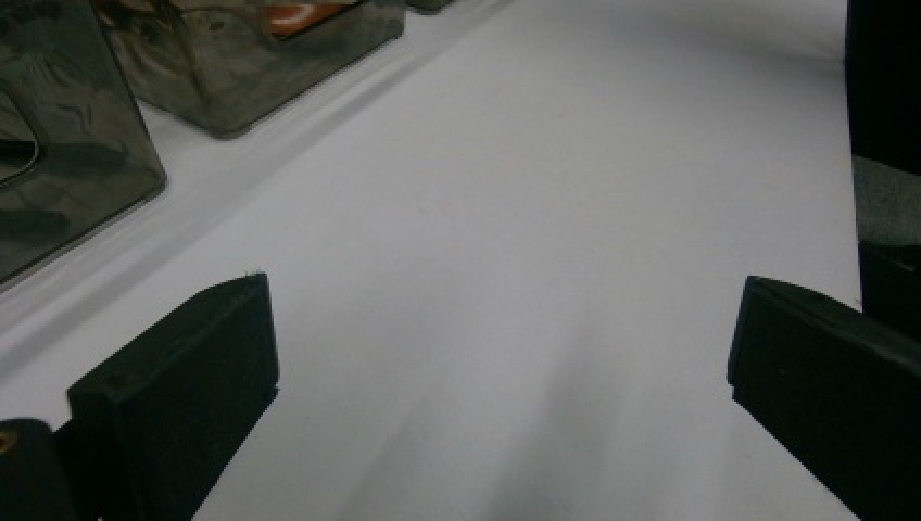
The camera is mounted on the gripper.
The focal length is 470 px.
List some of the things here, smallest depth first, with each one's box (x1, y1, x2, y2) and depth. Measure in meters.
- transparent gray plastic bin: [0, 0, 165, 287], 0.155 m
- transparent gray plastic bin: [93, 0, 404, 137], 0.194 m

